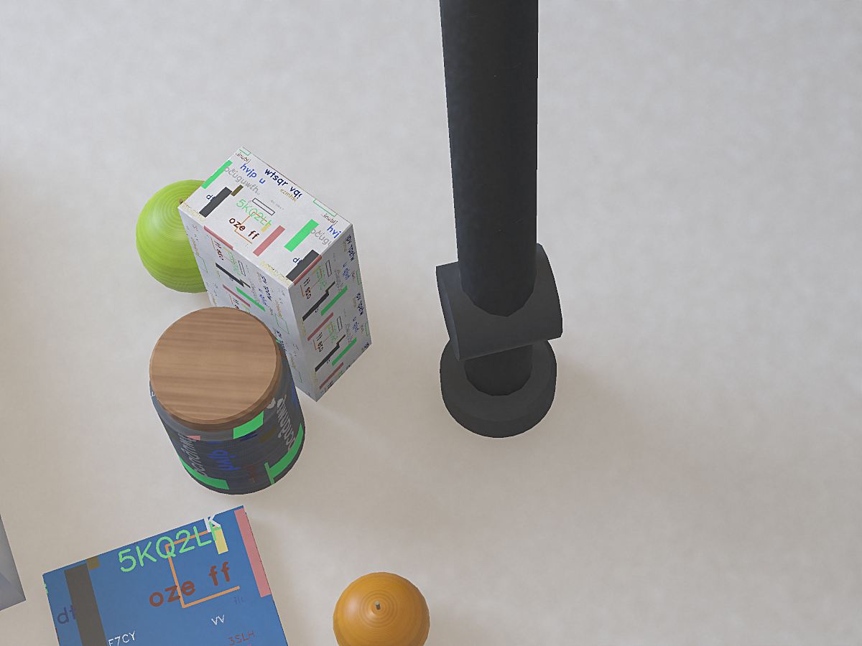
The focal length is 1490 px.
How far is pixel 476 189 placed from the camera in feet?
2.55

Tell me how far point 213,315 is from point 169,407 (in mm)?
66

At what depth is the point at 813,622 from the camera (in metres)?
0.93

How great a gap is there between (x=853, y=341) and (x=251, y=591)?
0.44 meters

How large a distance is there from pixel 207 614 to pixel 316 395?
16.5 cm

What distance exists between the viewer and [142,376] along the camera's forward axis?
1029 millimetres

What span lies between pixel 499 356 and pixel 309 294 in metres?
0.12

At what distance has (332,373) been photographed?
100.8 cm

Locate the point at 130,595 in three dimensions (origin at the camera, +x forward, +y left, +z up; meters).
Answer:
(0.942, 0.190, -0.173)

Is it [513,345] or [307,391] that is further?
[307,391]

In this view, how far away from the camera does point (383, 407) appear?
1011mm

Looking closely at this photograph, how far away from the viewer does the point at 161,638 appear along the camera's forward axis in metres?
0.93

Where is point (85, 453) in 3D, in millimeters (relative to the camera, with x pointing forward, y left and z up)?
(1004, 234, -88)

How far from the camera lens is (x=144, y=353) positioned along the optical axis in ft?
3.40

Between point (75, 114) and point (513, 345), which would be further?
point (75, 114)

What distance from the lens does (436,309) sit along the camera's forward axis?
104.6 cm

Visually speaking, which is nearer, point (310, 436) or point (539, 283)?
point (539, 283)
